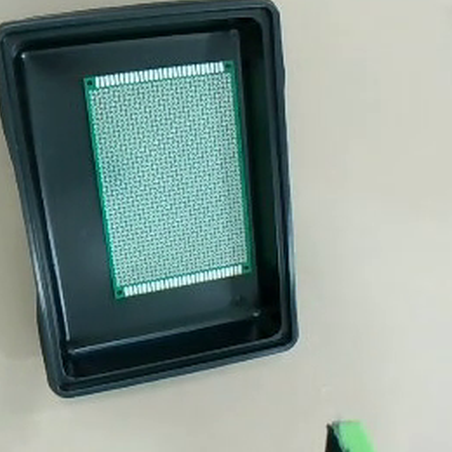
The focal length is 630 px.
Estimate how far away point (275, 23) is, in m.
0.290
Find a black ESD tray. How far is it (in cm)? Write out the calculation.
Pixel: (106, 341)
Opposite edges: (24, 211), (285, 176)
Size in pixels = √((285 − 24)² + (211 − 176)²) = 263 px
Physical size ≈ 13.1 cm
Distance = focal length × physical size / size in pixels = 630 × 13.1 / 263 = 31.4 cm
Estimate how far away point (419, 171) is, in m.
0.370
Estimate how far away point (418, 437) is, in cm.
43.2
